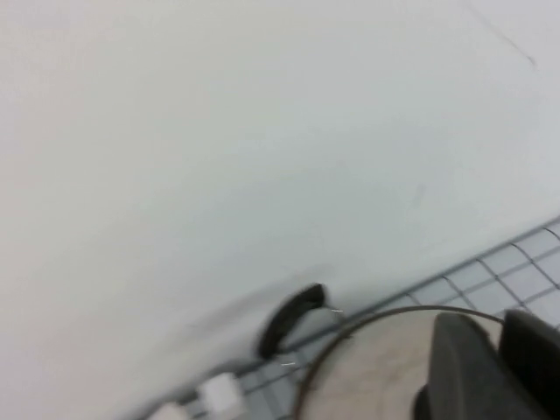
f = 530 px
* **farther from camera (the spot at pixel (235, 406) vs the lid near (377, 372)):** the spot at pixel (235, 406)
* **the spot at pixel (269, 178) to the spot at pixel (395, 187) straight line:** 5.7 inches
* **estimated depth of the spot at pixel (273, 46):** 13.7 inches
